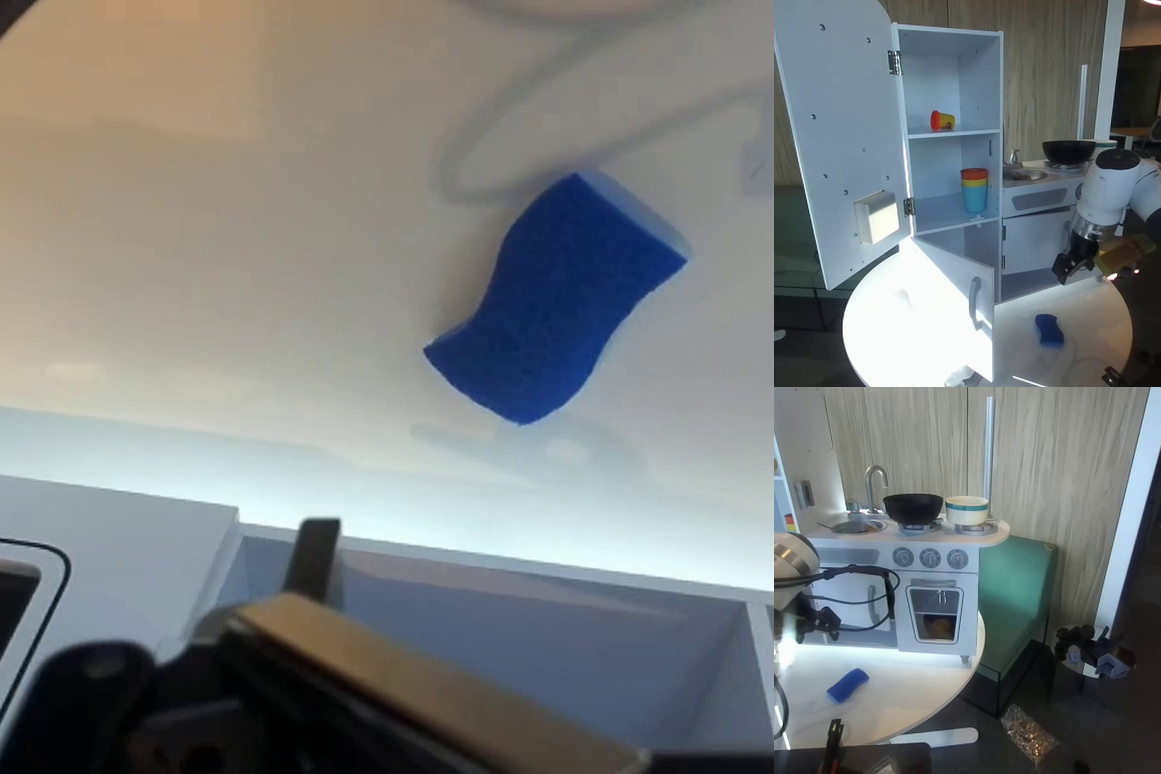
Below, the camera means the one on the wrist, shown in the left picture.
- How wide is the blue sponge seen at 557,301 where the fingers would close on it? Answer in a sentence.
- In reality, the blue sponge seen at 557,301 is 0.066 metres wide.
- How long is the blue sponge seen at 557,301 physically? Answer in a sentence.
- From one end to the other, the blue sponge seen at 557,301 is roughly 0.121 metres.
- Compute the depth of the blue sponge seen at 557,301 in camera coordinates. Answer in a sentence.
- The range from the camera to the blue sponge seen at 557,301 is 0.392 metres.
